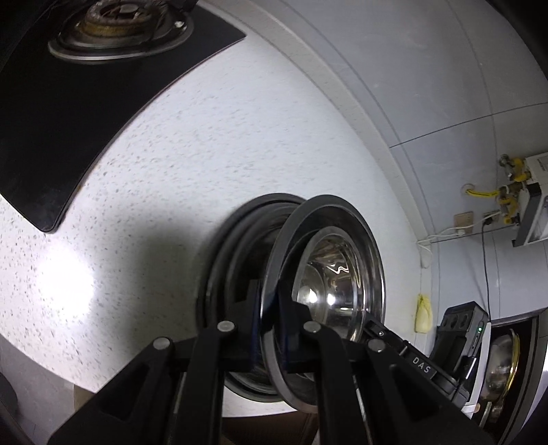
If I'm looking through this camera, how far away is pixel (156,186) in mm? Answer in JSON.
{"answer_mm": 143}

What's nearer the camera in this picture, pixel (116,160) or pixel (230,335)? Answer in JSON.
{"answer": "pixel (230,335)"}

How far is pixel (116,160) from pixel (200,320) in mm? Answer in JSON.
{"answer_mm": 137}

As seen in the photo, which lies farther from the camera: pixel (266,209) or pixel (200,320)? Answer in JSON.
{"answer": "pixel (266,209)"}

